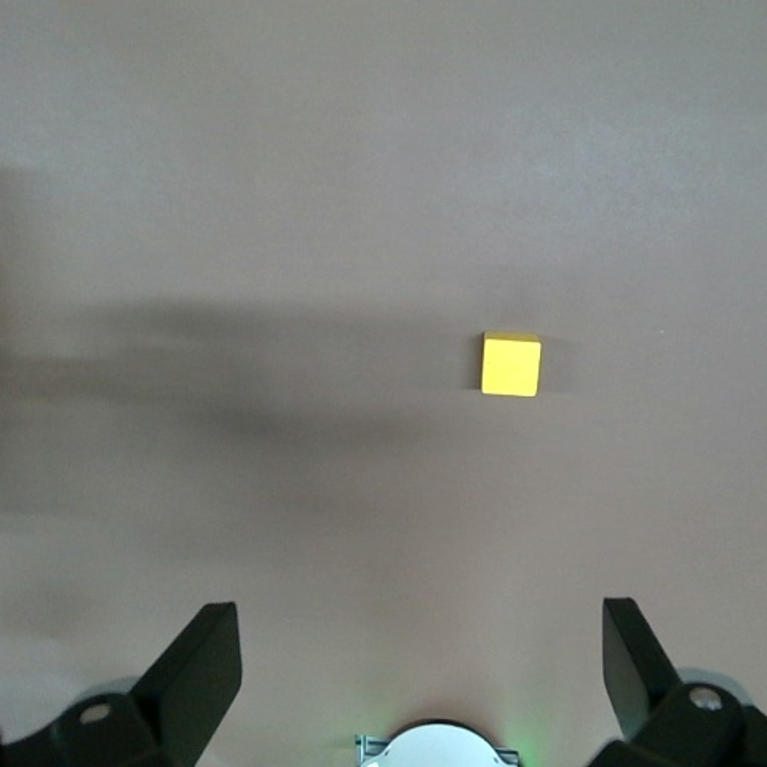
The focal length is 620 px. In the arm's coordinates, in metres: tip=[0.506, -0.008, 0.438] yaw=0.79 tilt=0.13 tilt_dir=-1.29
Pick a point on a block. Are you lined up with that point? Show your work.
Block: pixel (510, 365)
Where the gripper would land: (475, 343)
Gap right in the image ≈ 0.032 m
Gap up in the image ≈ -0.012 m
Image right, in the arm's axes = (cos(yaw), sin(yaw)) = (cos(0.79), sin(0.79)) = (0.704, 0.710)
Image up, in the arm's axes = (-sin(yaw), cos(yaw)) = (-0.710, 0.704)
Move = gap right × image right + gap up × image up = 0.032 × (0.704, 0.710) + (-0.012) × (-0.710, 0.704) = (0.031, 0.014) m
Goal = tip + move = (0.506, -0.008) + (0.031, 0.014) = (0.537, 0.006) m
Distance to move = √(0.031² + 0.014²) = 0.034 m
Lined up (within 0.02 m)? 0.034 ≥ 0.02, so no
